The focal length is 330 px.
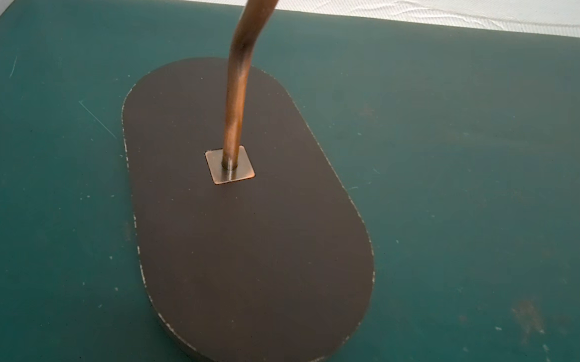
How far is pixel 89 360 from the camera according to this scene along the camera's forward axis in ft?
0.425

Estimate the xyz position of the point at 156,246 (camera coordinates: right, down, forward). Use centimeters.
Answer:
(-6.4, 2.9, 14.9)

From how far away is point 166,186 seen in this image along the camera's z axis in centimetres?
16.9

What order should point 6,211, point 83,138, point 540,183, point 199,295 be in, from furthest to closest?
point 540,183 > point 83,138 > point 6,211 > point 199,295

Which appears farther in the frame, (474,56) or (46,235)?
(474,56)

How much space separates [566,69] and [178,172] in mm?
357

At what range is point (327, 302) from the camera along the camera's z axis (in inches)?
5.98

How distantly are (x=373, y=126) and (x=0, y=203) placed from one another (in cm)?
25.3

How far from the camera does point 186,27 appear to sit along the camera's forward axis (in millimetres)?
314

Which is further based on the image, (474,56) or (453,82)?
(474,56)

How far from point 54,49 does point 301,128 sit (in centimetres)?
22.8

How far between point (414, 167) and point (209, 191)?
14.3 centimetres

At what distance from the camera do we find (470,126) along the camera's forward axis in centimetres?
28.5

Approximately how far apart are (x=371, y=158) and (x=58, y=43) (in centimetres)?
27.8

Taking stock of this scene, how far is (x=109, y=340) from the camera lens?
5.38 inches

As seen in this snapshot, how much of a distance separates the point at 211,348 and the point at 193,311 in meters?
0.016

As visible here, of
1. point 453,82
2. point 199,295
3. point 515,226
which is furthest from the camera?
point 453,82

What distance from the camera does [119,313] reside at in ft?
0.475

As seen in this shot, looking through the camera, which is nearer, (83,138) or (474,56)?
(83,138)

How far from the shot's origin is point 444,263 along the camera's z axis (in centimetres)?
20.4

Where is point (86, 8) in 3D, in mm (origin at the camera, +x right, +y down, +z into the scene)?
(-204, -164, 312)

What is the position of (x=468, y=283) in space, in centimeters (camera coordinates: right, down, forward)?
(9.1, 5.2, 19.8)

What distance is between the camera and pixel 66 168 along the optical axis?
18.8 centimetres
